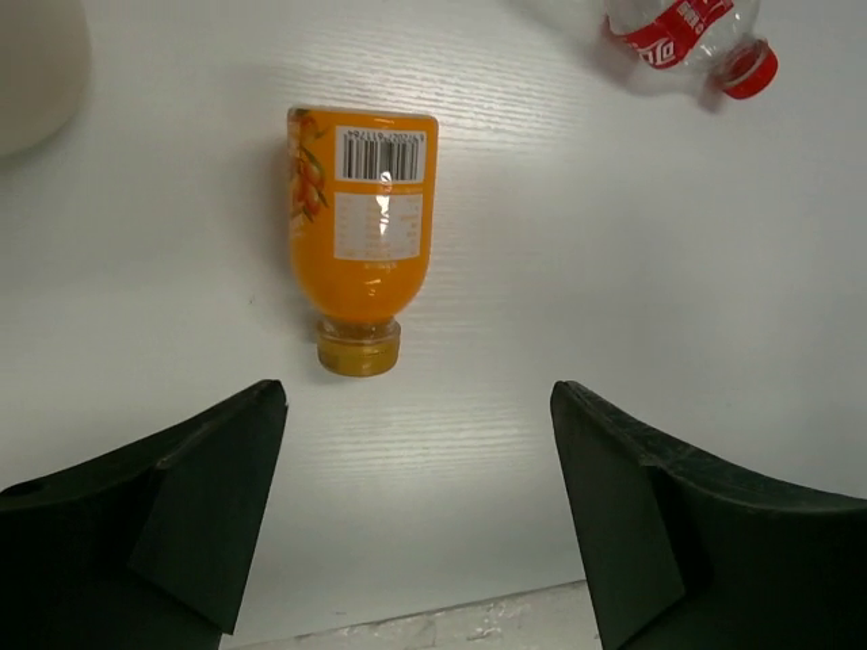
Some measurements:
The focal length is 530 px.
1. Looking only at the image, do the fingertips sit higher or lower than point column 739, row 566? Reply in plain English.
In the image, the fingertips appear higher than point column 739, row 566.
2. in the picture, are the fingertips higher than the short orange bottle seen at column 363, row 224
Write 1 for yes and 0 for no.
0.
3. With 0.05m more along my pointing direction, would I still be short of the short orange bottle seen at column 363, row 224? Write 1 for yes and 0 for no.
1
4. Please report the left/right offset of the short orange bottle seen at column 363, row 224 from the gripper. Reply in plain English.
The off-center distance of the short orange bottle seen at column 363, row 224 from the gripper centerline is 0.023m left.
